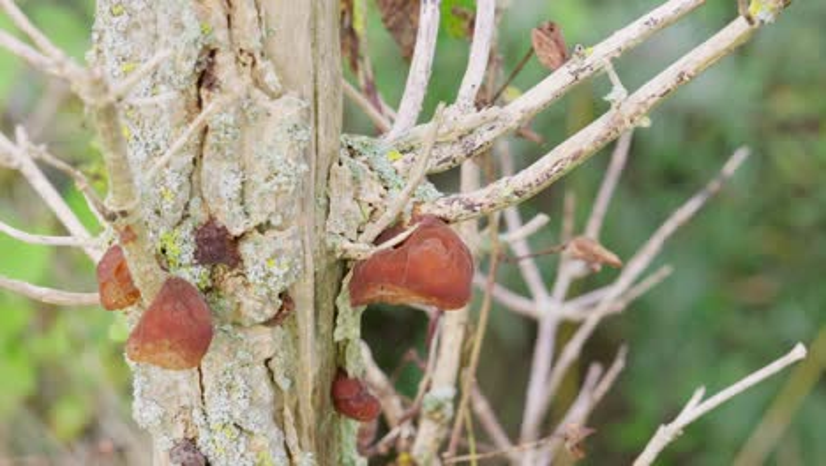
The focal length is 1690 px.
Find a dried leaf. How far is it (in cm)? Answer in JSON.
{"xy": [592, 253], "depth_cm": 70.0}
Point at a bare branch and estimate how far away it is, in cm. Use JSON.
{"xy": [592, 135], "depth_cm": 58.0}
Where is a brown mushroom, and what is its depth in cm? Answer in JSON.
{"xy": [417, 270], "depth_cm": 57.1}
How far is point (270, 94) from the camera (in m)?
0.577
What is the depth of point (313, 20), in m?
0.587
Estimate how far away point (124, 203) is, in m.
0.505
